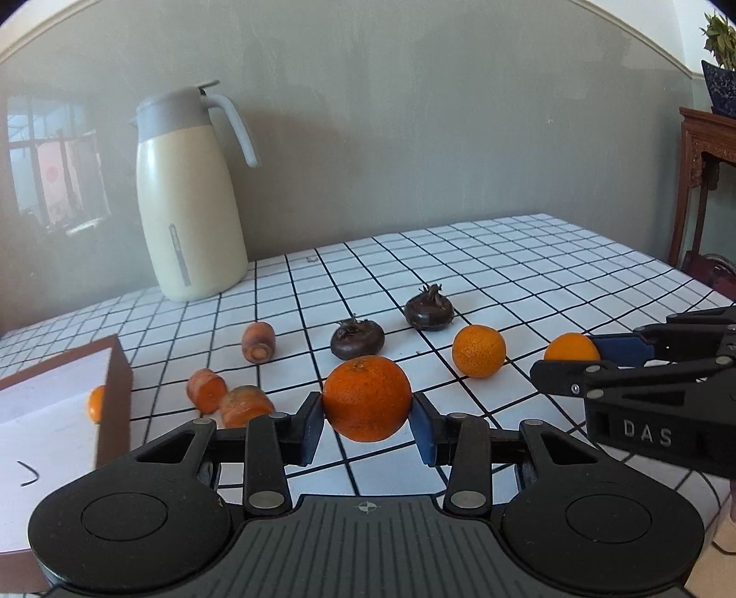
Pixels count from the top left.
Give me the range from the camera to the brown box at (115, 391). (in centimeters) 20.6 centimeters
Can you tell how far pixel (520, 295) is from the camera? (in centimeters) 34.1 centimeters
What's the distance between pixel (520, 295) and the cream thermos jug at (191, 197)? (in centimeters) 38.7 centimeters
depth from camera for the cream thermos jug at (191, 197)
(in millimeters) 348 millimeters
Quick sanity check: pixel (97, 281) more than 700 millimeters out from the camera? No
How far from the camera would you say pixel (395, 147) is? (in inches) 20.3 inches
